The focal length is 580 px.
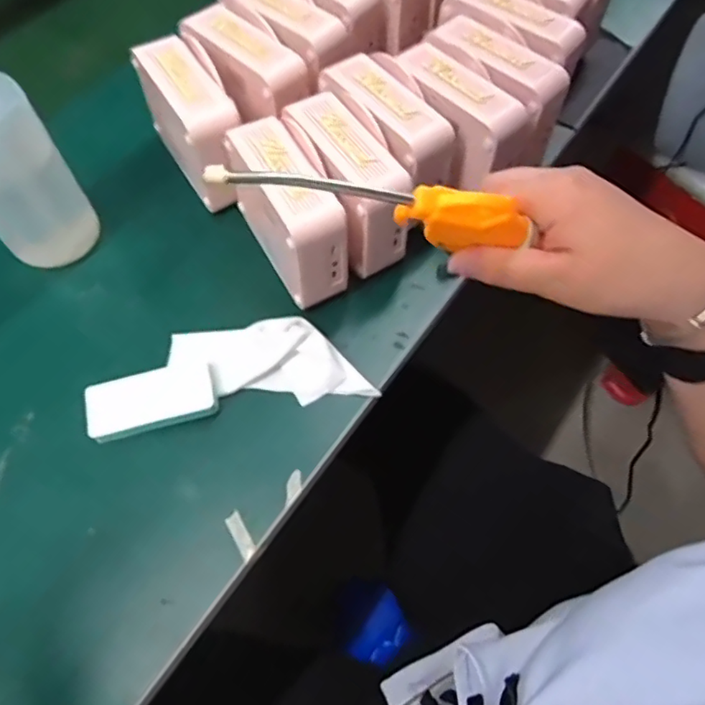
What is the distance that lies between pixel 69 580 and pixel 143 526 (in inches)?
2.14

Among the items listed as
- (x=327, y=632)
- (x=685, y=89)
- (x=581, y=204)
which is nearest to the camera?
(x=581, y=204)

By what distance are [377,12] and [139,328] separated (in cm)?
36.3

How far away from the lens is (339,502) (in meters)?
0.734

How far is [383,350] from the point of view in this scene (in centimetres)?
45.8

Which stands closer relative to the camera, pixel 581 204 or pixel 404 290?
pixel 581 204

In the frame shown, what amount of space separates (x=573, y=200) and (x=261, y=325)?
240 millimetres

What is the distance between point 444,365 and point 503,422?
10.3 cm

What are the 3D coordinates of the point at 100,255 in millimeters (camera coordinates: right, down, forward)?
(-222, -85, 509)

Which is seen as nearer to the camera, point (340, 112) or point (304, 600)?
point (340, 112)

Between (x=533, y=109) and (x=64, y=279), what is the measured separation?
0.414 m

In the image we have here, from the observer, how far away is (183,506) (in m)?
0.403

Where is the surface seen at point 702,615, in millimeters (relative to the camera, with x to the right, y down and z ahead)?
(167, 125, 275)

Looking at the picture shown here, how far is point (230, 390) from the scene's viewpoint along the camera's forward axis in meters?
0.437

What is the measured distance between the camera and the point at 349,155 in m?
0.420

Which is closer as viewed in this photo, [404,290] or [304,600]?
[404,290]

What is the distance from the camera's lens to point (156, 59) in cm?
47.5

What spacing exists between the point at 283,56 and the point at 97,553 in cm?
41.2

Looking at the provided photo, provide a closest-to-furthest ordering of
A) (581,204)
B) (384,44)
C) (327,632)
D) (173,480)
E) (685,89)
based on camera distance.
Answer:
(581,204)
(173,480)
(384,44)
(327,632)
(685,89)

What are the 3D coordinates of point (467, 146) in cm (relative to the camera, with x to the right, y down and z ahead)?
(9.1, -16.3, 45.5)

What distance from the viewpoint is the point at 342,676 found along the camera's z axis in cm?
65.5

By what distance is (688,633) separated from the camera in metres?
0.270

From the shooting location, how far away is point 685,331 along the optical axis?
1.009 ft
